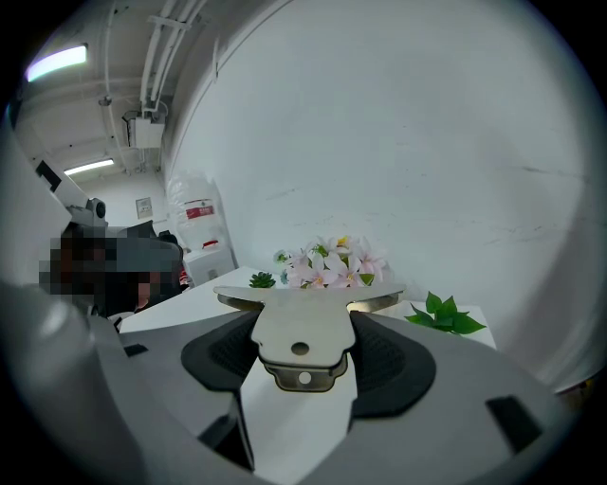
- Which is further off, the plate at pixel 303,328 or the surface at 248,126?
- The surface at 248,126.
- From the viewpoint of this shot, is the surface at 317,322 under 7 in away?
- Yes.
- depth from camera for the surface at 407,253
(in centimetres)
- 31.0 cm.
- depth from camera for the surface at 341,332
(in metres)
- 0.071 m.
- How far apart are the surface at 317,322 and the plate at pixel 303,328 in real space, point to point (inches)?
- 0.3 in.
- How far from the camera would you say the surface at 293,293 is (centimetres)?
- 10.2 cm.
